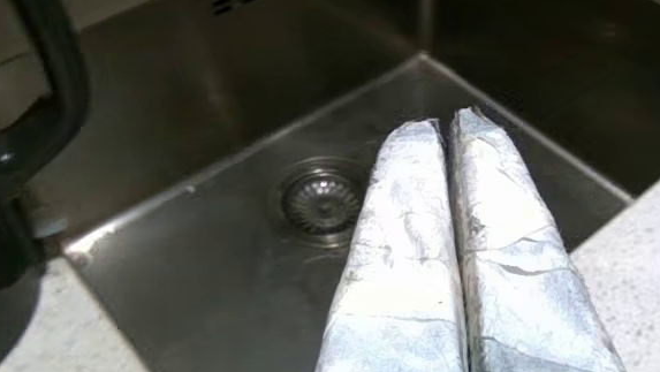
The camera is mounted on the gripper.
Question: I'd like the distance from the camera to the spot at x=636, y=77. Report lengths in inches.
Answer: About 26.1 inches.

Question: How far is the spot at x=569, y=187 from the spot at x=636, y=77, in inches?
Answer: About 5.3 inches.

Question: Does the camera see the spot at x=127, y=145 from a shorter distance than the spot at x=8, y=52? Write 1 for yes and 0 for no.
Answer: 0

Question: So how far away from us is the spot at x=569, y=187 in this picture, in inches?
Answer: About 29.4 inches.

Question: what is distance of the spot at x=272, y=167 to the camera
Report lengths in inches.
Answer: About 30.7 inches.

